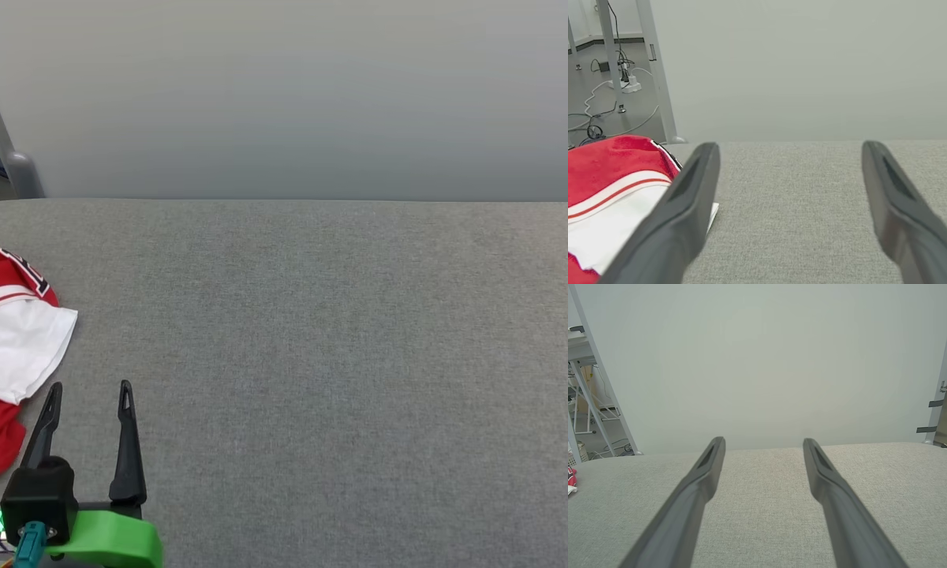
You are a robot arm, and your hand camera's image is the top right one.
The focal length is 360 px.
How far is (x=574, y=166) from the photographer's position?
0.357 metres

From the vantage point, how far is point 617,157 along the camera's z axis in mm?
353

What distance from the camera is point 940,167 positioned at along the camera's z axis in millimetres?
403

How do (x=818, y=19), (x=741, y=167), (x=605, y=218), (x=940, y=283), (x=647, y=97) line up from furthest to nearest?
(x=647, y=97)
(x=818, y=19)
(x=741, y=167)
(x=605, y=218)
(x=940, y=283)

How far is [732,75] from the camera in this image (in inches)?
28.95

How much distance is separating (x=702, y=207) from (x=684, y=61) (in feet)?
2.270

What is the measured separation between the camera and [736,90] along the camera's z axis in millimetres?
750

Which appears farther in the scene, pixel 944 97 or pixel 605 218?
pixel 944 97

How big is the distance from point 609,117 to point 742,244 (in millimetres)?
1555

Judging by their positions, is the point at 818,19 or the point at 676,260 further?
the point at 818,19

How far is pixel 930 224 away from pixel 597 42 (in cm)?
348.4

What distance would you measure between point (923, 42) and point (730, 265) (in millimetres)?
552

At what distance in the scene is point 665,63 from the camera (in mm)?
750

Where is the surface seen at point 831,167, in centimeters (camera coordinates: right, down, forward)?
(8.9, 3.1, 42.5)

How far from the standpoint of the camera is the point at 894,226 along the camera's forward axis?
7.9 cm

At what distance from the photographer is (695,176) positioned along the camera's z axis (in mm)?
93

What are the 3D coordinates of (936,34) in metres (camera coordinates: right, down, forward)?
(0.328, -0.198, 0.626)

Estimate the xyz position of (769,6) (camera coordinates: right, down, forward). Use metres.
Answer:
(0.022, -0.256, 0.654)

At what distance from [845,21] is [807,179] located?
37.3 centimetres

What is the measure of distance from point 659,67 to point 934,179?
583mm

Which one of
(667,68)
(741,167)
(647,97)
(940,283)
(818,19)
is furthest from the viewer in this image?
(647,97)

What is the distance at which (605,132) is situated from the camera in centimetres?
155.2
